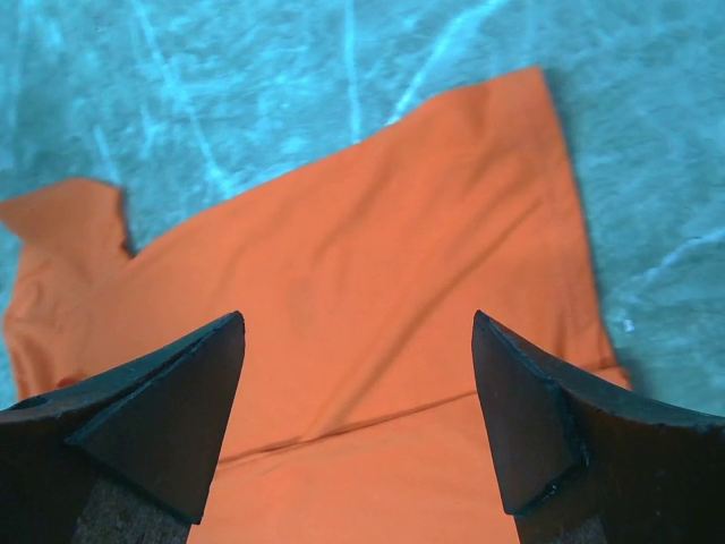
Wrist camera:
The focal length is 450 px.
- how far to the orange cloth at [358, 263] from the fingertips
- 17 cm
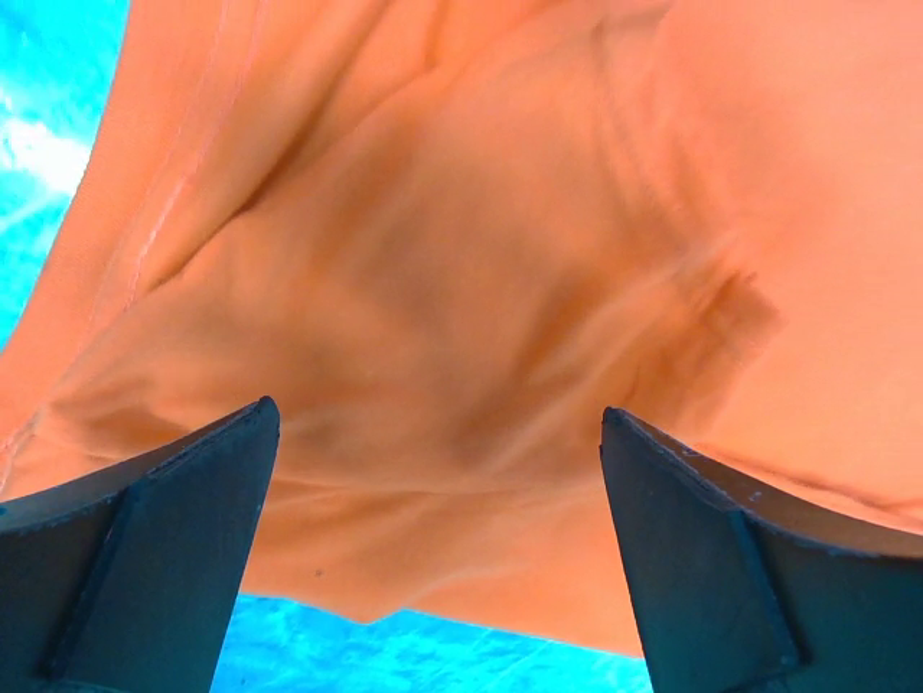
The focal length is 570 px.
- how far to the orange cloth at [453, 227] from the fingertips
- 6 cm
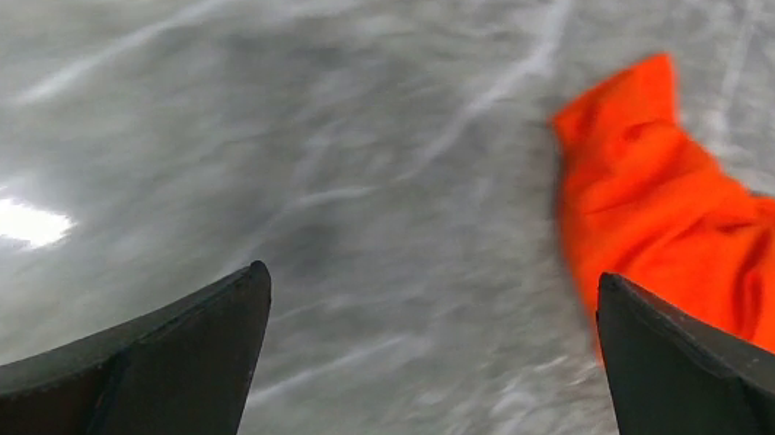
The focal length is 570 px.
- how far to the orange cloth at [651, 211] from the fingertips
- 13 cm
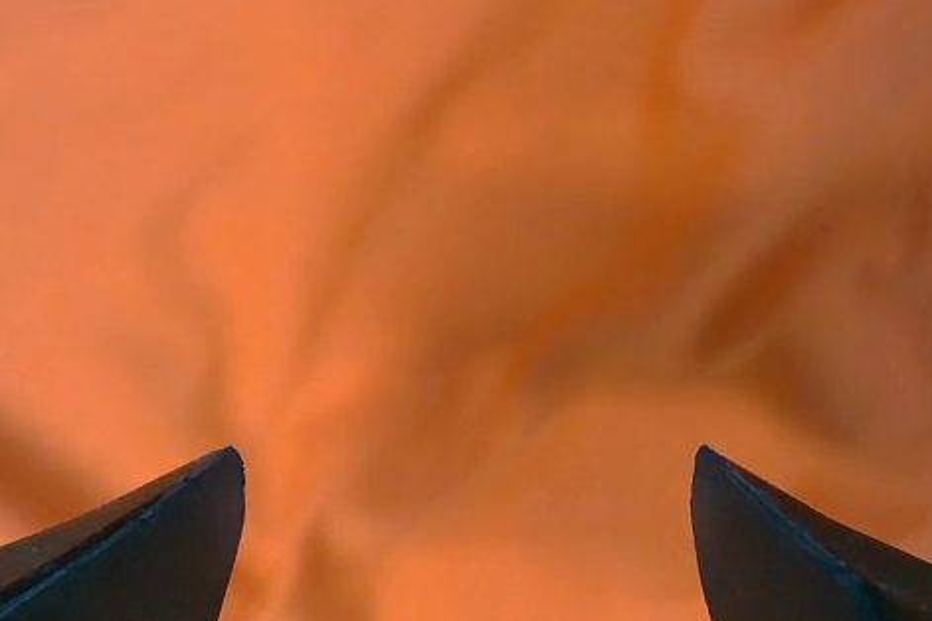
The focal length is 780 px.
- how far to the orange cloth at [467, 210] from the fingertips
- 6 cm
